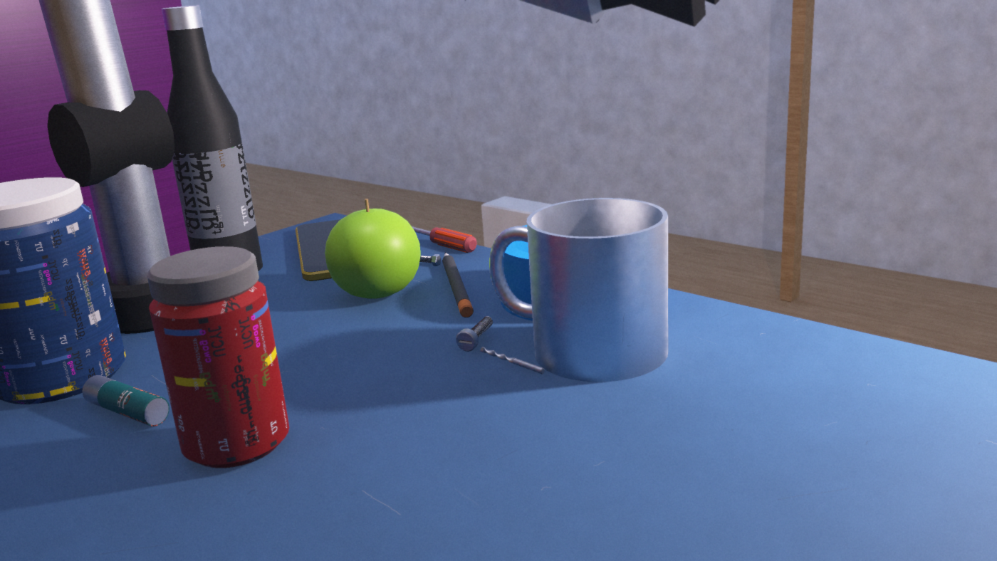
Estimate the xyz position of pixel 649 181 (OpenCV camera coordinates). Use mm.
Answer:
(555, -363, 3251)

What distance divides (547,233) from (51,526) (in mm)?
310

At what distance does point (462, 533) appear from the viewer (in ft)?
1.362

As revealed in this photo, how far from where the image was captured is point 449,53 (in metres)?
3.716

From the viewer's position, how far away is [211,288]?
447 millimetres

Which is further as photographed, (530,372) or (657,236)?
(530,372)

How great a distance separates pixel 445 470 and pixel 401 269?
24.9 cm

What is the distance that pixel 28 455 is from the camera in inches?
20.21

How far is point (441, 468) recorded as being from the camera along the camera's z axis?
1.539ft

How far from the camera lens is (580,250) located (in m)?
0.522

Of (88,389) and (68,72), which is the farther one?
(68,72)

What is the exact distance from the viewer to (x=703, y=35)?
9.622 feet

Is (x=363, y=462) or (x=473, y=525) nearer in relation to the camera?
(x=473, y=525)

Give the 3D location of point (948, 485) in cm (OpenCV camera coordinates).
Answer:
(21.6, 9.9, 42.4)

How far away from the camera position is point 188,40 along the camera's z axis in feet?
2.377

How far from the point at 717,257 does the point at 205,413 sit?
2671 millimetres
